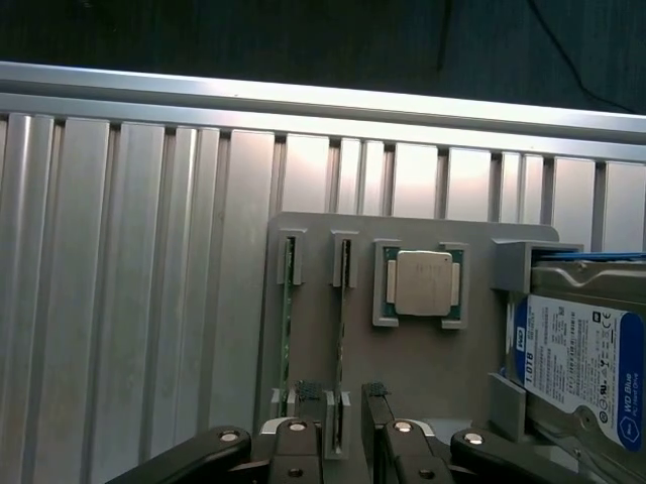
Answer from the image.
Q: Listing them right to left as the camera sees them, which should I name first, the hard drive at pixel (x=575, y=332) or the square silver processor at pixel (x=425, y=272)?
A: The hard drive
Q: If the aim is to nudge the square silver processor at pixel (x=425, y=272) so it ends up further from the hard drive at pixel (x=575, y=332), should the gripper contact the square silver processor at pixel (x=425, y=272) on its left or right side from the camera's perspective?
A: Right
